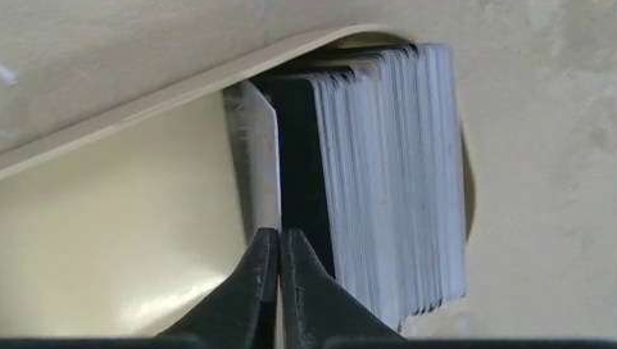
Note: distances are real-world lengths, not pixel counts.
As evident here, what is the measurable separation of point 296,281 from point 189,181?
0.11m

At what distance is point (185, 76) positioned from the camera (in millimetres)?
196

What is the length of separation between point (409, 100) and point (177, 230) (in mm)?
97

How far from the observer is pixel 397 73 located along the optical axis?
16.6cm

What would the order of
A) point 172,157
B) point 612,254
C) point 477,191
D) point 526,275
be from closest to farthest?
point 172,157
point 477,191
point 526,275
point 612,254

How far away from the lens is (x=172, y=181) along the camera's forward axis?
0.659 feet

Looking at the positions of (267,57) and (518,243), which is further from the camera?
(518,243)

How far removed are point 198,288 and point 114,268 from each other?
0.03 m

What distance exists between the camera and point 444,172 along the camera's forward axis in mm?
182

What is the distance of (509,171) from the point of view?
0.877 ft

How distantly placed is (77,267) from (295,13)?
12.1 centimetres

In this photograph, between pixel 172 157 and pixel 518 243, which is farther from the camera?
pixel 518 243

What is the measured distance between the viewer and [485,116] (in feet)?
0.84

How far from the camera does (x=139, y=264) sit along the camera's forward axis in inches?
7.93

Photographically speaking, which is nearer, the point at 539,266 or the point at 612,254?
the point at 539,266

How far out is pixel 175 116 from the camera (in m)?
0.20

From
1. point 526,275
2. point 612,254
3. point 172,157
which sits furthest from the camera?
point 612,254

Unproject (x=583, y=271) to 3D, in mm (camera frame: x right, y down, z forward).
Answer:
(147, 52, 303)

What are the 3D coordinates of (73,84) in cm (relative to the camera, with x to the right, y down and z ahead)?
(-7.8, -3.0, 18.1)

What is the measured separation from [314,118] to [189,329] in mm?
87

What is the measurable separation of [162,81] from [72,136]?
3.6cm

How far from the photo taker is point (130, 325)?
0.20m

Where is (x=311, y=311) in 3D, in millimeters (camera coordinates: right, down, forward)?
(0, 22, 88)
